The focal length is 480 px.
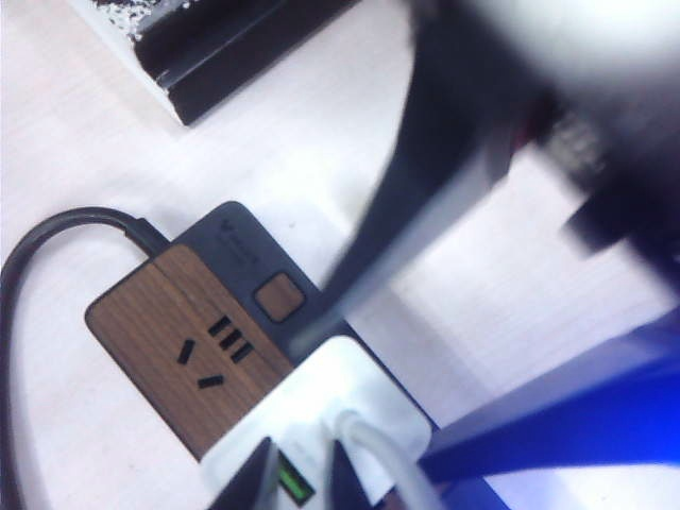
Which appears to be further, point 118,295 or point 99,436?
point 99,436

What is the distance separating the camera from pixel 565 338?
0.730ft

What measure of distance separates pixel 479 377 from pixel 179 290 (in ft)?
0.44

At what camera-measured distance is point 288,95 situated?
228mm

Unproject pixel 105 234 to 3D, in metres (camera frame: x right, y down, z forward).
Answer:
(-0.105, -0.009, 0.209)

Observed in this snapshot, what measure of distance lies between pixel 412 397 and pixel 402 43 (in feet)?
0.56

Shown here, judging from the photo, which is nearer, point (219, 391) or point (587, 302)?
point (219, 391)

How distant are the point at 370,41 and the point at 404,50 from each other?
17 millimetres

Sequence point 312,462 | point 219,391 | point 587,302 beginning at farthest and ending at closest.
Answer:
point 587,302, point 219,391, point 312,462

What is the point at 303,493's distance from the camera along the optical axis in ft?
0.33

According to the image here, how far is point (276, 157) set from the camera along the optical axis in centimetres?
22.2

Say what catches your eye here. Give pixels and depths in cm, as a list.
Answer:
- free outlet (207, 352): 17.6 cm
- charger (340, 408): 10.7 cm

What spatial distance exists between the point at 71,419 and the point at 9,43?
0.555ft

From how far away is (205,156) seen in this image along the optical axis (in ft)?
0.72

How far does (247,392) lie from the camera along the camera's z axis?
6.87 inches

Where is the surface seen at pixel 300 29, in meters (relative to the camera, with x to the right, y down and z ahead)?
(-0.023, -0.106, 0.227)

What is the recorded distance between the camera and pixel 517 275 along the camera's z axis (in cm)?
22.5

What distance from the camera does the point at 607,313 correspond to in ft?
0.74
